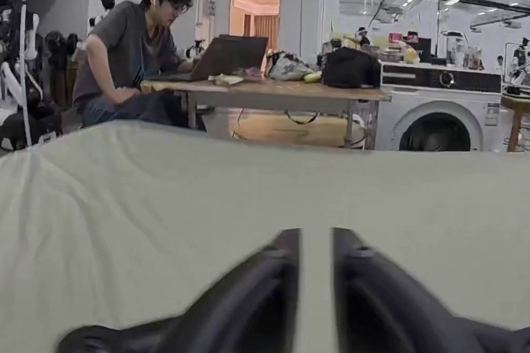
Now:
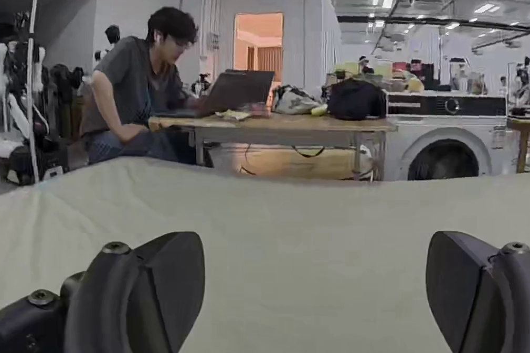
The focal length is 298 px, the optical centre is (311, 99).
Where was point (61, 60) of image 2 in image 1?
[55, 27]
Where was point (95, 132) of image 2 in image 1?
[88, 96]
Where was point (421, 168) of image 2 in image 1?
[413, 139]
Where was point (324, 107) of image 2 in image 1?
[318, 74]
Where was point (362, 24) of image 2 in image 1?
out of view
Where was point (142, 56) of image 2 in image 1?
[137, 20]
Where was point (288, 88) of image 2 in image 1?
[282, 54]
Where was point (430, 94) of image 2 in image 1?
[425, 66]
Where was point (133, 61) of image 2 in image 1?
[128, 25]
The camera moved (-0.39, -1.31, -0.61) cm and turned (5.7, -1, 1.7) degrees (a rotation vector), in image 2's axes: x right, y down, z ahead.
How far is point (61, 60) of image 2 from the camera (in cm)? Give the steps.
Same point in image 1: (55, 27)
Lens distortion: too large to triangulate
Estimated depth ≈ 385.2 cm
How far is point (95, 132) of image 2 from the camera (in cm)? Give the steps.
Same point in image 1: (88, 96)
Lens distortion: too large to triangulate
Estimated depth ≈ 119.4 cm
